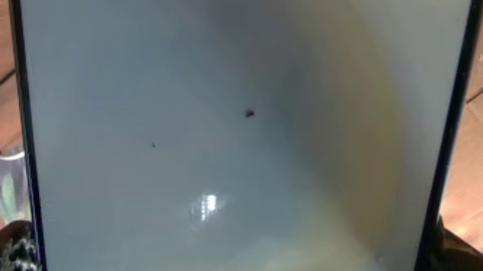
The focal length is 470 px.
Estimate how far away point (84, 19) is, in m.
0.075
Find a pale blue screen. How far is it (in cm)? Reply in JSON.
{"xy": [235, 78], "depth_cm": 7.7}
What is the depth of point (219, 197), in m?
0.084
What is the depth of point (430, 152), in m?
0.080
